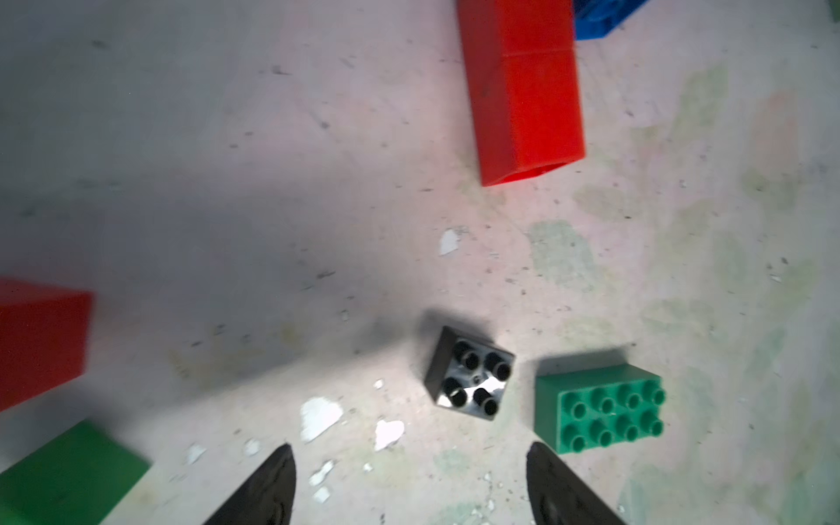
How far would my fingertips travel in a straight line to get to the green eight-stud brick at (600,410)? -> 107 mm from the fingertips.
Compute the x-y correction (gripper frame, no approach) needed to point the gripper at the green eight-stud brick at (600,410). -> Move 94 mm to the right and 31 mm down.
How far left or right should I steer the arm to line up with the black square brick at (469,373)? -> 26 mm to the right, approximately.
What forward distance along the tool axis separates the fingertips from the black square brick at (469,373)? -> 38 mm ahead.
